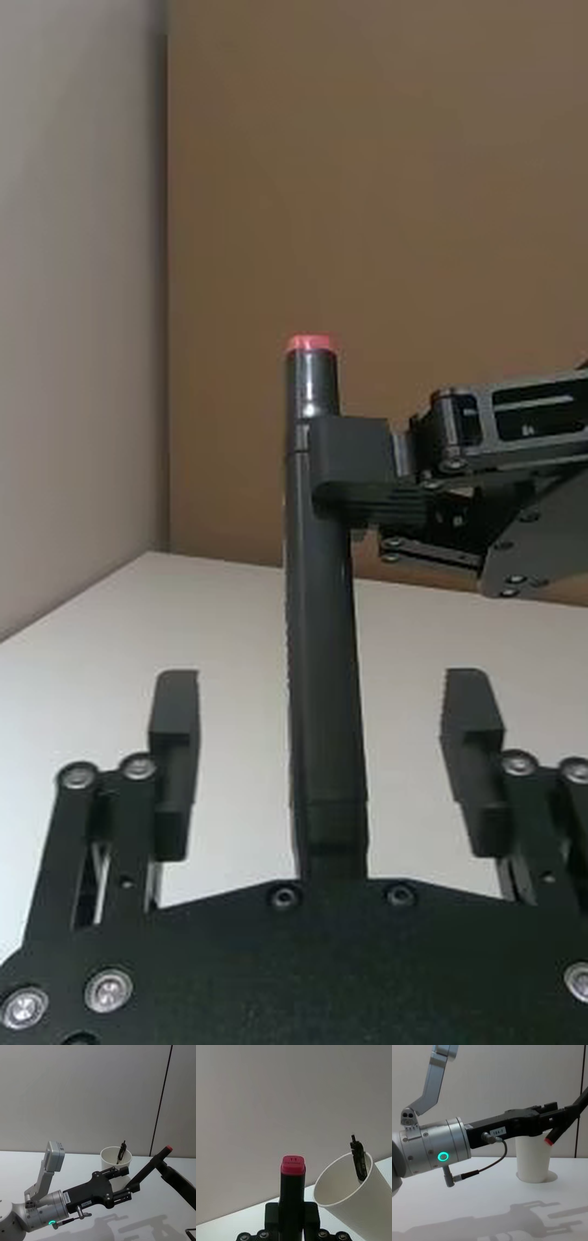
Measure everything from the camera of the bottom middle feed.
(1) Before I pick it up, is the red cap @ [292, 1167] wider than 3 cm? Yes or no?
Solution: no
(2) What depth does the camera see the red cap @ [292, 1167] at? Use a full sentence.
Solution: From where the picture was taken, the red cap @ [292, 1167] is about 14.9 cm away.
